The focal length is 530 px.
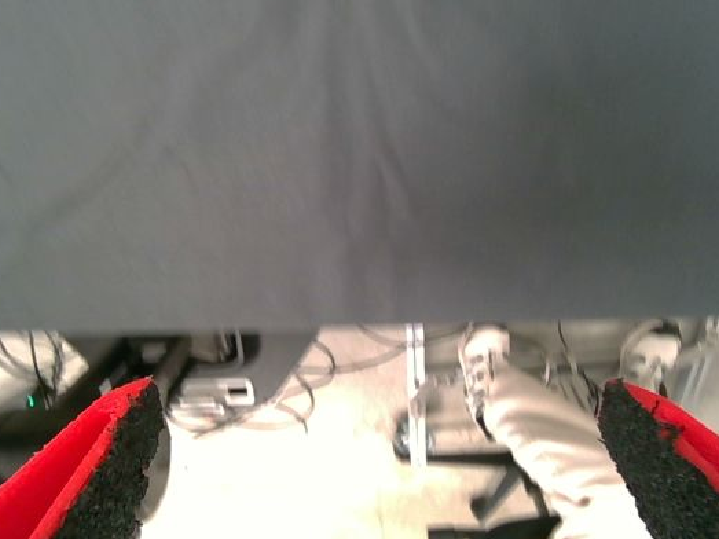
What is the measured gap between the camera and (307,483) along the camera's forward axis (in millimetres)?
1730

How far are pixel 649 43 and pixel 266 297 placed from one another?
7.25 inches

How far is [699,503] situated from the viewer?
74 mm

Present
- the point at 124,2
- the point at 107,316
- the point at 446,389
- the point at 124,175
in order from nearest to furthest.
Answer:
the point at 124,2, the point at 124,175, the point at 107,316, the point at 446,389

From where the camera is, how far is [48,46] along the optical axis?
18.7cm

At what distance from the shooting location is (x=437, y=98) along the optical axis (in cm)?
20.4

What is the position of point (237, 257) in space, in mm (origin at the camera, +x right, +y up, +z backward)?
(-55, 5, -236)

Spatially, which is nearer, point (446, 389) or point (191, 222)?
point (191, 222)

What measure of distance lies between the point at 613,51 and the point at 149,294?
217 mm

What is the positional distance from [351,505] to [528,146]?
179.1cm

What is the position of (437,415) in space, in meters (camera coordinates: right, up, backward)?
(0.227, -0.426, -1.550)

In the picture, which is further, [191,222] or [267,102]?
[191,222]

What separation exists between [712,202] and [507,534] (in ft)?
3.335

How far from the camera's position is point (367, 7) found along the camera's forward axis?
18.7 centimetres

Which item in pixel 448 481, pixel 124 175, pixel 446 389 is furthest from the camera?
pixel 448 481

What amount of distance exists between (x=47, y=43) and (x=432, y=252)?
17.2cm

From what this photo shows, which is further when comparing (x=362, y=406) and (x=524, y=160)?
(x=362, y=406)

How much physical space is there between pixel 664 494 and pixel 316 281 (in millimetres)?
177

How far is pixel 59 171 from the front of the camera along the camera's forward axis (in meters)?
0.211

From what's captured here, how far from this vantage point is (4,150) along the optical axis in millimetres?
205

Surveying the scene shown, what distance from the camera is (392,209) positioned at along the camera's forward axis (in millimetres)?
227

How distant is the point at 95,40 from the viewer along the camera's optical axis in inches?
7.36

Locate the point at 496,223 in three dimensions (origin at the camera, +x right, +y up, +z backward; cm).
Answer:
(5.9, 2.0, -23.2)
